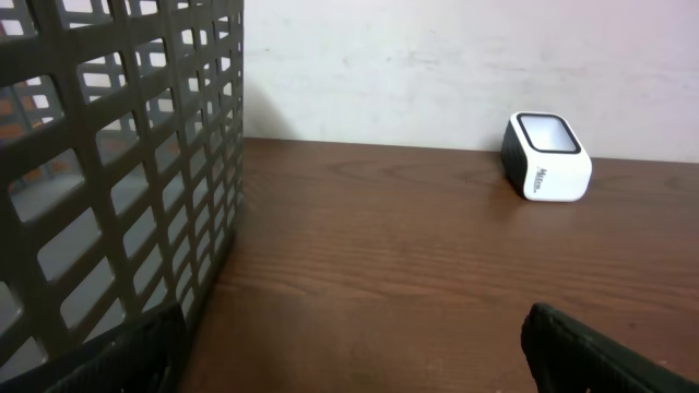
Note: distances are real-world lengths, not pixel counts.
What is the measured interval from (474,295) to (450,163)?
0.294 meters

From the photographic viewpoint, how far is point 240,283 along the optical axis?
13.29 inches

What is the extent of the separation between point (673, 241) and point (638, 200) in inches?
4.01

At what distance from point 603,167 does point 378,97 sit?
402mm

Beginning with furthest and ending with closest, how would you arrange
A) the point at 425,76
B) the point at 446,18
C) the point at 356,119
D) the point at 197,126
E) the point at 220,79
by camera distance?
the point at 356,119, the point at 425,76, the point at 446,18, the point at 220,79, the point at 197,126

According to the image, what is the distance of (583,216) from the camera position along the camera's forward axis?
0.463 meters

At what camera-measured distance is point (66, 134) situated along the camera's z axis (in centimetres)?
10.8

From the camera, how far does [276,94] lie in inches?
23.85

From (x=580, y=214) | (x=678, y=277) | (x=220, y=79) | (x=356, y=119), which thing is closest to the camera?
(x=220, y=79)

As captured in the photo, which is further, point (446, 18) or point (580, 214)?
point (446, 18)

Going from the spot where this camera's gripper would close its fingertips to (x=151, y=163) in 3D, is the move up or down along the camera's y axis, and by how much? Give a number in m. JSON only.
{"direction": "up", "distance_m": 0.049}

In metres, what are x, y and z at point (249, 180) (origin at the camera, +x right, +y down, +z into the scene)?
(-0.145, -0.023, 0.508)

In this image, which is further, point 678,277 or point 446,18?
point 446,18

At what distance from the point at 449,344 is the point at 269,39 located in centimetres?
50.6

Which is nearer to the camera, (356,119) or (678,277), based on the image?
(678,277)

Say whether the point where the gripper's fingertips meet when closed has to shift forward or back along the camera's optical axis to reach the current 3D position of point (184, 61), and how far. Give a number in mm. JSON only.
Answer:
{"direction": "forward", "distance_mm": 92}

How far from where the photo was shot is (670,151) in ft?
2.049

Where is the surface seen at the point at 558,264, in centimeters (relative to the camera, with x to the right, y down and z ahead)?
(22.4, 7.4, 38.0)

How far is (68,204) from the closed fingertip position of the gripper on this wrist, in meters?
0.097

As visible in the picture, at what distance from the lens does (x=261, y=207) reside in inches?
17.73

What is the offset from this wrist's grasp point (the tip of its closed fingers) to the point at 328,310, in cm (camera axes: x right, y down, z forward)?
(-1.9, 6.7, 21.9)

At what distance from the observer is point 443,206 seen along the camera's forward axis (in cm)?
47.0

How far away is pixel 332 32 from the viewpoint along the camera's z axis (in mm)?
551

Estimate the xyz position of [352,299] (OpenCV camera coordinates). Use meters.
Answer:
(0.001, 0.095, 0.327)

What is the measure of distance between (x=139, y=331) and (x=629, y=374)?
97 mm

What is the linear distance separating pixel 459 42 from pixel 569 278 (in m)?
0.380

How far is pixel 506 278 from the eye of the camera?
0.359 metres
